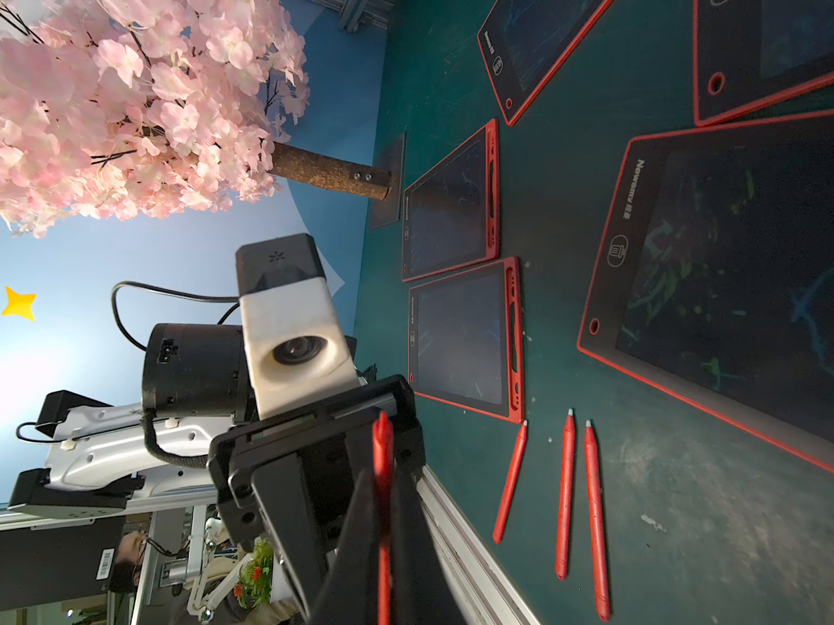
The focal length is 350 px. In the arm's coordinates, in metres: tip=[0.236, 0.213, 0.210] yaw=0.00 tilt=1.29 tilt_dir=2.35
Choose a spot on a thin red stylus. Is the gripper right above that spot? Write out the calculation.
Thin red stylus: at (600, 574)
Where the gripper would land: (771, 456)
Gap right in the picture ≈ -0.103 m
Gap up in the picture ≈ -0.081 m
Picture right, in the arm's axes = (cos(yaw), sin(yaw)) = (cos(0.00), sin(0.00)) = (1.000, 0.000)
Picture up, in the arm's axes = (-sin(yaw), cos(yaw)) = (0.000, 1.000)
Move = gap right · picture right + gap up · picture up = -0.103 · (1.000, 0.000) + (-0.081) · (0.000, 1.000) = (-0.103, -0.081) m
Goal = tip + move = (0.236, 0.213) + (-0.103, -0.081) = (0.133, 0.132) m
Distance to move = √((-0.103)² + (-0.081)²) = 0.131 m
Lined up (within 0.02 m)? 0.131 ≥ 0.02, so no
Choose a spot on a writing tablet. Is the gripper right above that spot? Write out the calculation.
Writing tablet: at (732, 304)
Where the gripper would land: (771, 456)
Gap right in the picture ≈ 0.002 m
Gap up in the picture ≈ 0.070 m
Picture right, in the arm's axes = (cos(yaw), sin(yaw)) = (cos(0.00), sin(0.00)) = (1.000, 0.000)
Picture up, in the arm's axes = (-sin(yaw), cos(yaw)) = (0.000, 1.000)
Move = gap right · picture right + gap up · picture up = 0.002 · (1.000, 0.000) + 0.070 · (0.000, 1.000) = (0.002, 0.070) m
Goal = tip + move = (0.236, 0.213) + (0.002, 0.070) = (0.238, 0.283) m
Distance to move = √(0.002² + 0.070²) = 0.070 m
Lined up (within 0.02 m)? 0.070 ≥ 0.02, so no
